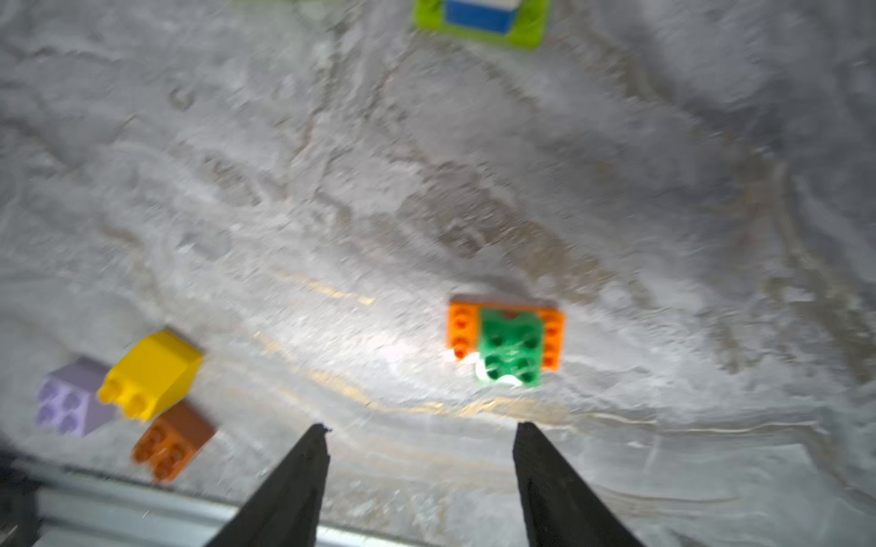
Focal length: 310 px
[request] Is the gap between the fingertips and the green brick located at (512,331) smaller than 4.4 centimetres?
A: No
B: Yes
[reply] A
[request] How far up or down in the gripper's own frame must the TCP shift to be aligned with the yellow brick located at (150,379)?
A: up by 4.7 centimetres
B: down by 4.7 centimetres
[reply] B
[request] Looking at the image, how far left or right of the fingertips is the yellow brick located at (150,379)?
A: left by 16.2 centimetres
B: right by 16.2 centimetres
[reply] A
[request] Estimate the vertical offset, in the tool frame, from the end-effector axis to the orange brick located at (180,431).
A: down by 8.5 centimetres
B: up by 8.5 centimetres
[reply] A
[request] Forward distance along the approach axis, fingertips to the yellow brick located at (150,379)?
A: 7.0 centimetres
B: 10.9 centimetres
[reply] A
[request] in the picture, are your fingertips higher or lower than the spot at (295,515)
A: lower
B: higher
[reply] B
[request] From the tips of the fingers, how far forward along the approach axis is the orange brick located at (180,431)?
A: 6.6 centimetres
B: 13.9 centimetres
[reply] A
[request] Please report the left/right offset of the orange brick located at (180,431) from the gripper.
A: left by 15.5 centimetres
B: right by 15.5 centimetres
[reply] A
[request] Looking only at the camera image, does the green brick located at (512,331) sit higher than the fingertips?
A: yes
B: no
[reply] A
